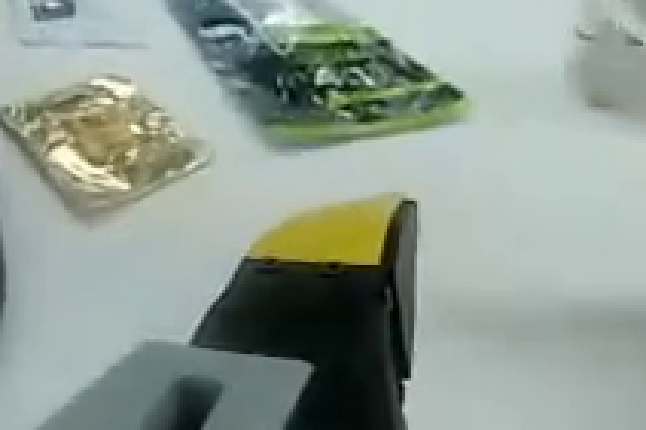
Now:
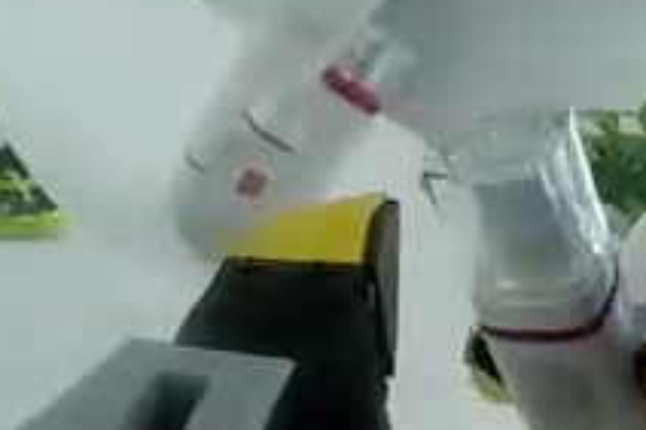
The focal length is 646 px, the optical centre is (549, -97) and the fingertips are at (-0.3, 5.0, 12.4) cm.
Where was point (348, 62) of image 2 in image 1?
out of view
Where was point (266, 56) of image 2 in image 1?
out of view
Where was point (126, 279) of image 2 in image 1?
[533, 137]
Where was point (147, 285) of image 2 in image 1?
[555, 140]
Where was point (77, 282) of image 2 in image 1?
[491, 147]
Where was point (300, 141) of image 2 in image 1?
out of view
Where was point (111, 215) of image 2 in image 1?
[513, 91]
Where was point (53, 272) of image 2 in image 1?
[469, 144]
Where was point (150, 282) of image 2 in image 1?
[557, 137]
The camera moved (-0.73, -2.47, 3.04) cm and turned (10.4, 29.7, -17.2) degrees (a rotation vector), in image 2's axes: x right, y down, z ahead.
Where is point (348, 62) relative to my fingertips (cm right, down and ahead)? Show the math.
Match in image 1: out of view, so can't triangulate
Depth ≈ 35.9 cm
Right of the camera ≈ -11.8 cm
Down from the camera ≈ 9.3 cm
Offset = (right, down, depth) − fingertips = (-11.8, 9.3, 35.9) − (-0.3, 5.0, 12.4) = (-11.5, 4.3, 23.5) cm
If I closed now, would that point be between the fingertips? no
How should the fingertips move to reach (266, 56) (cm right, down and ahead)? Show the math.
Match in image 1: out of view, so can't triangulate
Depth ≈ 33.1 cm
Right of the camera ≈ -15.9 cm
Down from the camera ≈ 8.6 cm
Offset = (right, down, depth) − fingertips = (-15.9, 8.6, 33.1) − (-0.3, 5.0, 12.4) = (-15.6, 3.6, 20.7) cm
If I closed now, would that point be between the fingertips? no
